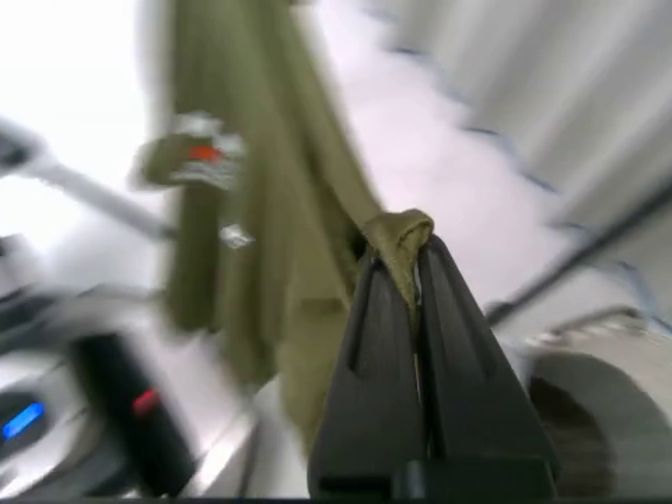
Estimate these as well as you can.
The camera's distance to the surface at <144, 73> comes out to 1362 mm.
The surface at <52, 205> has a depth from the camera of 1098 mm.
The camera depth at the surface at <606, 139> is 1144 mm.
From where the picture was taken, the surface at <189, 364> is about 738 mm away.
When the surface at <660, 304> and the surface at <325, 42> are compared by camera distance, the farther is the surface at <325, 42>.
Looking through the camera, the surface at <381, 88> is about 1492 mm away.
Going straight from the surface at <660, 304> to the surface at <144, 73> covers 1619 mm.
